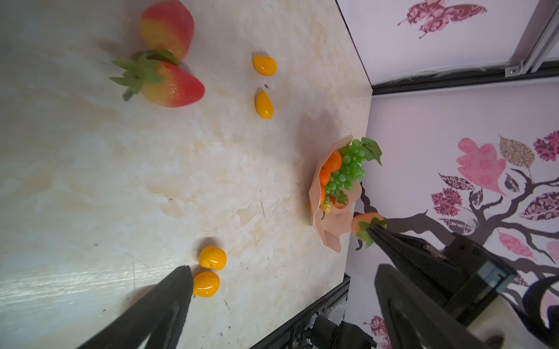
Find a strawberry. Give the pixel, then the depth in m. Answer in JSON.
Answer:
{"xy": [363, 221], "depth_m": 0.225}

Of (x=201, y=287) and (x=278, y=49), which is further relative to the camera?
(x=278, y=49)

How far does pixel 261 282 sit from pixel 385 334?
63.3cm

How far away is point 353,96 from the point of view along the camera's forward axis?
621 mm

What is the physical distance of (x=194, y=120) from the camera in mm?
223

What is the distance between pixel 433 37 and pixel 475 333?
2.350ft

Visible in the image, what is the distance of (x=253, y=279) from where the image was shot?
32.9 centimetres

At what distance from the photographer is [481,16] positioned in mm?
502

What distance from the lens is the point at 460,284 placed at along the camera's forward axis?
17.2 centimetres

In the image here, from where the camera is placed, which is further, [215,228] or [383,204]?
[383,204]

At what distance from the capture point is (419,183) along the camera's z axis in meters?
0.710

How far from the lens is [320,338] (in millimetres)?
470

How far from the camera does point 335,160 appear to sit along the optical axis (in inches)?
15.83

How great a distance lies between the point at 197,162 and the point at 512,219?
2.819 feet

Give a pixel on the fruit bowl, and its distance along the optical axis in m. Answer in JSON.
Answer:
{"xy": [328, 233], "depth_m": 0.469}

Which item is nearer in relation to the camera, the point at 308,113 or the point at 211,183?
the point at 211,183

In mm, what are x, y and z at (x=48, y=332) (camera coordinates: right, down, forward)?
(-178, 118, 150)

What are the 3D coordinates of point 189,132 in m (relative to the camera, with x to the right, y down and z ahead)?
(-0.103, -0.037, 0.220)

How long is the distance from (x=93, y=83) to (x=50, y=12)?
44mm
